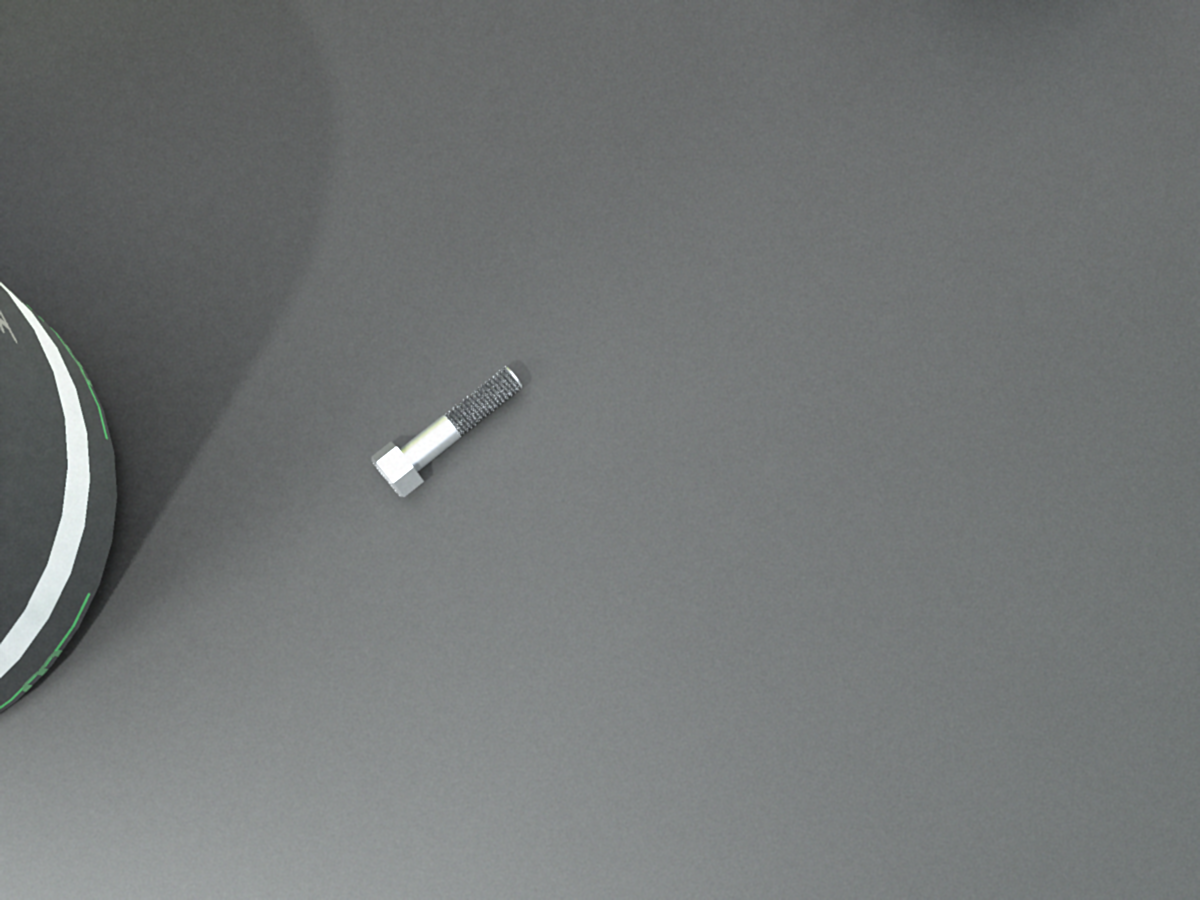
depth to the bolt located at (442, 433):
284 millimeters.
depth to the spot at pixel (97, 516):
272 millimeters.
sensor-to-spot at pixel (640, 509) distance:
287 millimeters.
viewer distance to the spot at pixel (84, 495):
264 millimeters.
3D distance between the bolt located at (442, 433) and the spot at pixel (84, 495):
58 millimeters.
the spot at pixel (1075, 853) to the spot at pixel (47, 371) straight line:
180 millimeters.
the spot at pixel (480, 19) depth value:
305 millimeters.
